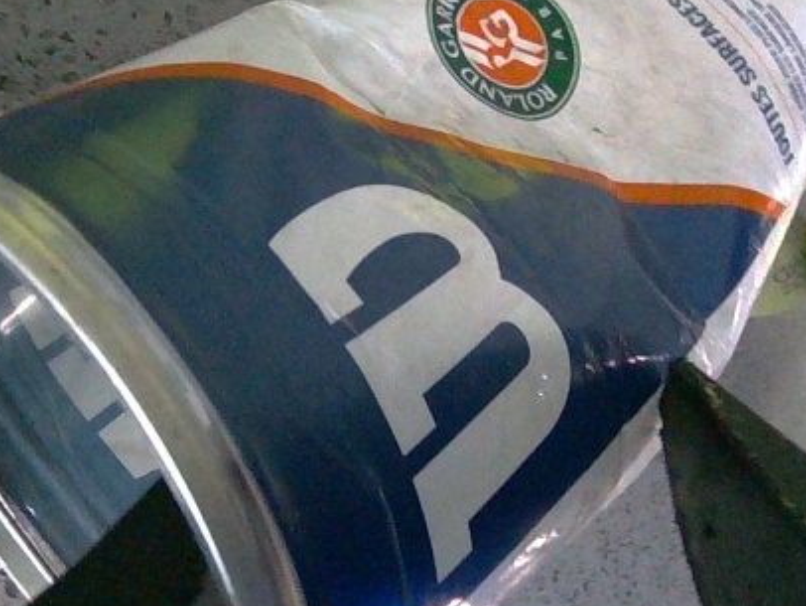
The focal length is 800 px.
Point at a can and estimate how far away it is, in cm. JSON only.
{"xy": [324, 265], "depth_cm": 7.7}
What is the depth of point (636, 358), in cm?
10.1
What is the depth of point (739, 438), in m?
0.08
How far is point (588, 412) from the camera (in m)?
0.09
